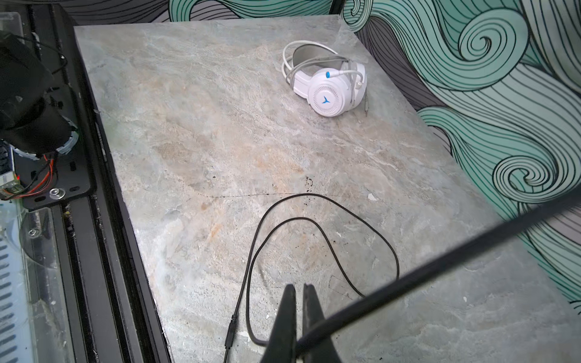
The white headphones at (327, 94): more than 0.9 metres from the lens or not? No.
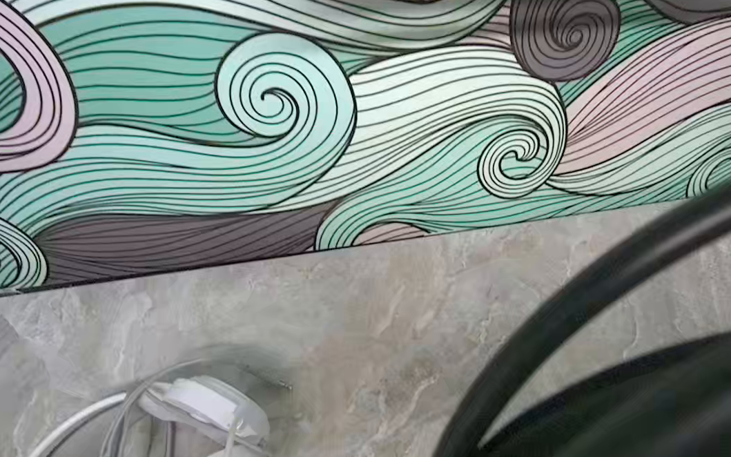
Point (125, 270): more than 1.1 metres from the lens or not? No.
